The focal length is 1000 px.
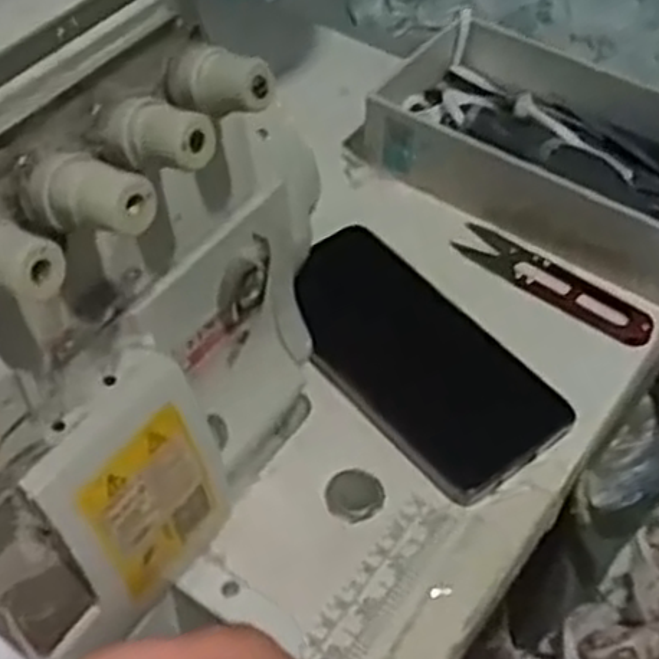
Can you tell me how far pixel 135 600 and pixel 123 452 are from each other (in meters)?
0.064

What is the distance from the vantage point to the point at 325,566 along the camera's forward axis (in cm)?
43.0

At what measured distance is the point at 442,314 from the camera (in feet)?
1.691

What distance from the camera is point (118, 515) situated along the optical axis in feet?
1.174

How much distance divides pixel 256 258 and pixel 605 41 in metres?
1.560

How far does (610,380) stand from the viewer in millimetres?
492

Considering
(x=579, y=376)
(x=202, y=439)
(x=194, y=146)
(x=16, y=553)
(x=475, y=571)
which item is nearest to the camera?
(x=194, y=146)

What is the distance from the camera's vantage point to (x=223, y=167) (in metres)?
0.372

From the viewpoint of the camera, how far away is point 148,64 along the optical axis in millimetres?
327

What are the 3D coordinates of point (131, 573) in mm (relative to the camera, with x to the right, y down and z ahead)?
(-74, 91, 375)

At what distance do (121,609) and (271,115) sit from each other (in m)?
0.220

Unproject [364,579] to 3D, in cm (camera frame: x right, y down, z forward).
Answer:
(1.5, 10.6, 42.5)

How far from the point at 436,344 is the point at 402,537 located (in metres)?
0.115

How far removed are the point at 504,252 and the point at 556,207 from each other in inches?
1.48

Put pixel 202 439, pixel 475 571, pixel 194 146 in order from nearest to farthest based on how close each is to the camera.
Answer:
pixel 194 146
pixel 202 439
pixel 475 571

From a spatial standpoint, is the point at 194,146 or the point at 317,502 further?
the point at 317,502

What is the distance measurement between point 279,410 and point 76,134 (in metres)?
0.196

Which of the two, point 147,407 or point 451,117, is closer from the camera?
point 147,407

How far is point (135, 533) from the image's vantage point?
1.206 feet

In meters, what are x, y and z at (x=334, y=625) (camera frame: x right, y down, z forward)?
(0.002, 0.122, 0.413)

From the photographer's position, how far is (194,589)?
1.377 ft

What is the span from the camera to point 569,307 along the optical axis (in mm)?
519

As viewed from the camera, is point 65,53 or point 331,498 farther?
point 331,498
